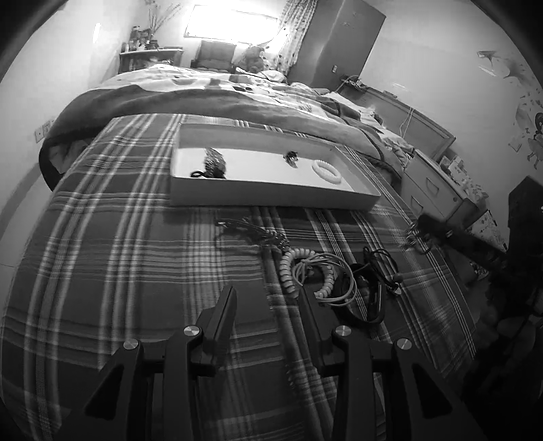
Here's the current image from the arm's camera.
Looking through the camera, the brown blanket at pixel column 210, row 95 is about 26.1 inches away.
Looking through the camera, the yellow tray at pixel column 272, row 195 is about 8.4 inches away.
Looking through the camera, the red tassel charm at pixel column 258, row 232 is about 7.5 inches away.
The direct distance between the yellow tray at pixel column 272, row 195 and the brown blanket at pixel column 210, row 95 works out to 28.5 inches.
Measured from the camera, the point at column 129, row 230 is 6.0 inches away.
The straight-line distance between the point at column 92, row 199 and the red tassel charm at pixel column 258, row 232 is 7.1 inches.
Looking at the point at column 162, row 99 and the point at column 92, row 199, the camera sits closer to the point at column 92, row 199.
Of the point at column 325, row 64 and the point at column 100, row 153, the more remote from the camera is the point at column 325, row 64.
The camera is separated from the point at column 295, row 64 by 80.4 inches.
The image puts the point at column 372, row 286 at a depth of 7.4 inches.
